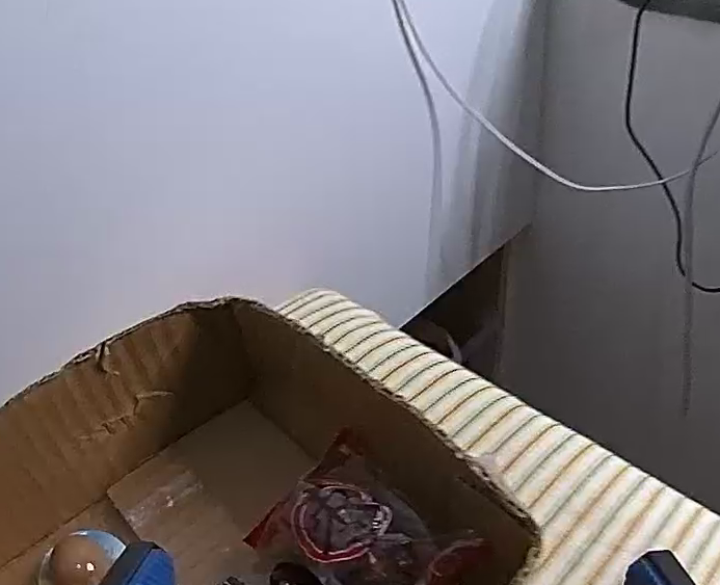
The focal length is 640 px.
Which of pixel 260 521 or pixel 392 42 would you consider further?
pixel 392 42

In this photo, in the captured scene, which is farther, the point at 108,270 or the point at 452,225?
the point at 452,225

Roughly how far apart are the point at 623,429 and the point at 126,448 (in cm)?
55.9

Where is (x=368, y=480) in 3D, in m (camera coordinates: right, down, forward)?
(0.003, 0.063, 0.208)

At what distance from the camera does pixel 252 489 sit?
24.4cm

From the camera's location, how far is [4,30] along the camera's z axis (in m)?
0.212

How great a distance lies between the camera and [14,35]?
8.51 inches

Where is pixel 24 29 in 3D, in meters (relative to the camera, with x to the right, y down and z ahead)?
(-0.135, -0.110, 0.218)

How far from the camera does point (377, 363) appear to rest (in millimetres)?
304

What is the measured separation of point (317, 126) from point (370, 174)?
0.214ft

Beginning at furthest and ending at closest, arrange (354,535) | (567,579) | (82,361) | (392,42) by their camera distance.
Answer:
(392,42) > (82,361) > (567,579) > (354,535)

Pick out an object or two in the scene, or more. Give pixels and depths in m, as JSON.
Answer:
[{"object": "box", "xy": [58, 442], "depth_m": 0.229}, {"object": "striped cloth", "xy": [596, 556], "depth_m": 0.211}, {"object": "red date bag", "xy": [358, 530], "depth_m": 0.181}]

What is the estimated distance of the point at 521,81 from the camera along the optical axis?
0.513 m

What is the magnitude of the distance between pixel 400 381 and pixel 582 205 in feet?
1.162

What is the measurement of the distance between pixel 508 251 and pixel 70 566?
0.544 meters

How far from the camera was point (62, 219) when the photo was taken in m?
0.268

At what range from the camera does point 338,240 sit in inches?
16.74

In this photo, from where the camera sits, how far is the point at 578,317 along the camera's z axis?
2.071 feet
